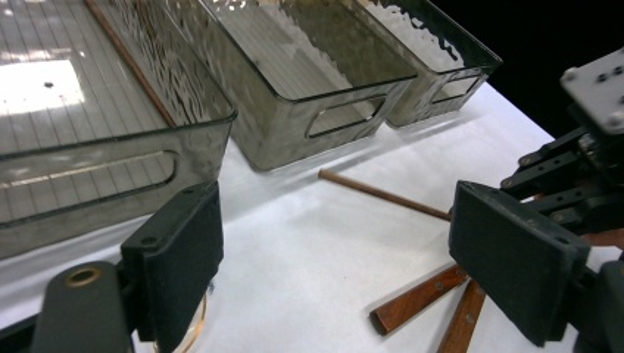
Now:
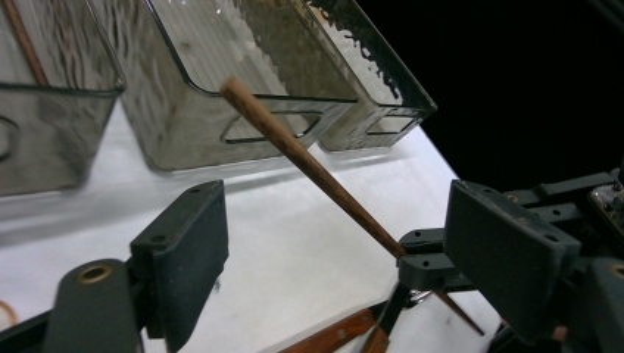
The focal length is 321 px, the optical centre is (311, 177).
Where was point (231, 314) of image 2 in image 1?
[341, 276]
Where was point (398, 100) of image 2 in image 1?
[458, 62]
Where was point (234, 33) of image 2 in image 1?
[290, 39]
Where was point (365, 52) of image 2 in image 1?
[416, 22]
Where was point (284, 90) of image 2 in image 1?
[346, 81]
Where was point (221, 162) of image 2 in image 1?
[307, 155]
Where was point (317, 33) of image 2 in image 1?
[366, 19]
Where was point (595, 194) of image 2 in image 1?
moved
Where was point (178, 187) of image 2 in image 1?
[277, 183]
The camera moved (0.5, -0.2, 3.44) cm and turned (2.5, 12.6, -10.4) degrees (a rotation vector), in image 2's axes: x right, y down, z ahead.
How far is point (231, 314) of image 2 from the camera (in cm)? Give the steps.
In image 1: (341, 276)
Lens distortion: small
Without the rotation = (341, 276) rotated by (-2.5, -12.6, 10.4) degrees = (250, 290)
Shift in y = 290 − 314 = -24 px
Pixels from centre = 290 − 177 = 113 px
Depth = (focal length × move down − pixels from centre × move ahead) / shift = (321 × (-0.2) − 113 × 3.44) / (-24) = (-64.2 − 388.72) / (-24) = -452.92 / (-24) = 18.9 cm
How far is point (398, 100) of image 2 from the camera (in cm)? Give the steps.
In image 1: (458, 62)
Lens distortion: small
Without the rotation = (458, 62) rotated by (-2.5, -12.6, 10.4) degrees = (393, 105)
Shift in x = 393 − 398 = -5 px, too small to triangulate
Estimated depth ≈ 42.6 cm
